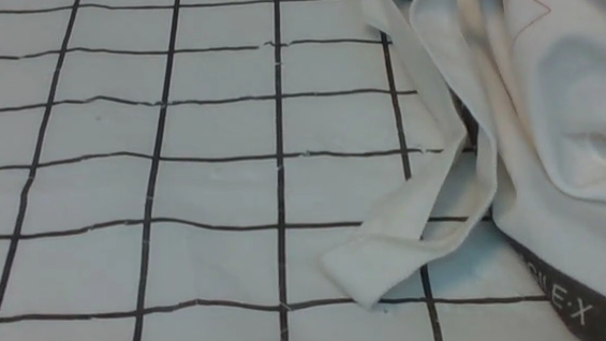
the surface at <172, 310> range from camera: 31.1 centimetres
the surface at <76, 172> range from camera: 36.5 centimetres
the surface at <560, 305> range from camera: 30.2 centimetres
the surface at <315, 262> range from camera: 32.7 centimetres
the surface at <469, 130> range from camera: 36.6 centimetres
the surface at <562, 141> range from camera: 33.6 centimetres
